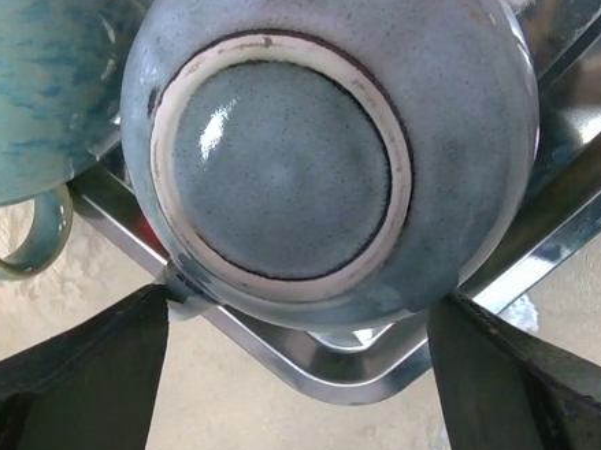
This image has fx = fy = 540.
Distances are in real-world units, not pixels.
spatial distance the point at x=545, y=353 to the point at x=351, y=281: 3.9 centimetres.
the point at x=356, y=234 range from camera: 10.6 centimetres.
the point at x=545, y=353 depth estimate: 9.4 centimetres.
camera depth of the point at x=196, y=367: 25.4 centimetres.
